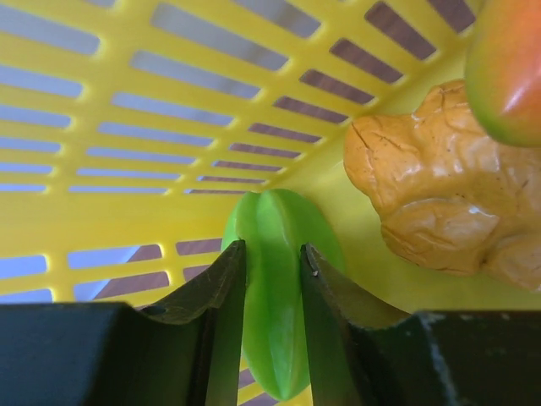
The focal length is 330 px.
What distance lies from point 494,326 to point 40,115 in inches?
4.58

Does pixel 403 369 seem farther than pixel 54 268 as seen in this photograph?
No

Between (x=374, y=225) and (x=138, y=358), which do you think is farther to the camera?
(x=374, y=225)

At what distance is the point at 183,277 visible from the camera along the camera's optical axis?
0.552 ft

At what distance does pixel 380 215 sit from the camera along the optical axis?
124 millimetres

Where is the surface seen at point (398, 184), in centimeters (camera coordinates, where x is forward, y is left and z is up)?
(11.5, -4.2, 0.8)

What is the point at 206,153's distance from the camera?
13.9cm

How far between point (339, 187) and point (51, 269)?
13.1 centimetres

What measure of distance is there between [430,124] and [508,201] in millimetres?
34

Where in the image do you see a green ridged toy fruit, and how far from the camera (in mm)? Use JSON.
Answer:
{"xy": [275, 224], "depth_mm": 142}

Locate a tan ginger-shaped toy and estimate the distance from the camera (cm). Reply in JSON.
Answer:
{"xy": [430, 186], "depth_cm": 10.8}

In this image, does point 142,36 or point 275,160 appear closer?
point 142,36

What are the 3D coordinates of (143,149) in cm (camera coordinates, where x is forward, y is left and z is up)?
(12.3, 5.0, 2.2)

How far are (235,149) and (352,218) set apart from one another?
63mm

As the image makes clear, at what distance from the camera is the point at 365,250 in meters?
0.156

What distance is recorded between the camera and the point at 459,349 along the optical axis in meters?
0.031

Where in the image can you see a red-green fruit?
(508, 68)

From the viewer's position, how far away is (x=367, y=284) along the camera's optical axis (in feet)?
0.513

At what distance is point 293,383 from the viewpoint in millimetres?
128

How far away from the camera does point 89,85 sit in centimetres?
9.1
